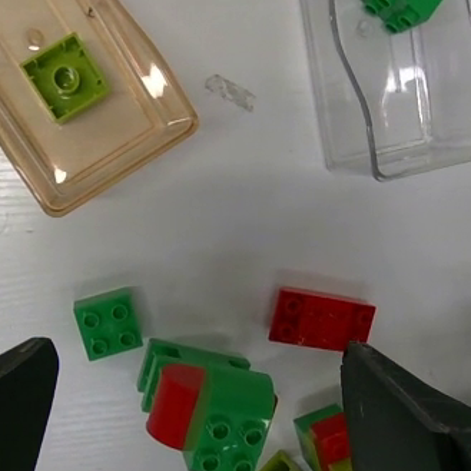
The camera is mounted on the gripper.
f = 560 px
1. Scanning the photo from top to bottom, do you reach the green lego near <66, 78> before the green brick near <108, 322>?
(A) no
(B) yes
B
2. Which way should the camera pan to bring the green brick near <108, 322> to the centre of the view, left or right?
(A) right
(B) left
B
